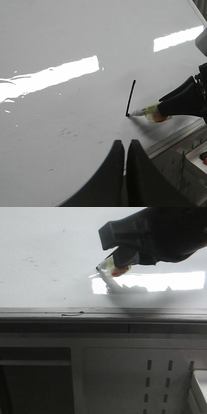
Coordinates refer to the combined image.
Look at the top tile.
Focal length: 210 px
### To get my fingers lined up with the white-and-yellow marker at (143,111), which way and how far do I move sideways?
Right: 35mm

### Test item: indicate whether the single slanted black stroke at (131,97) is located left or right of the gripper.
Right

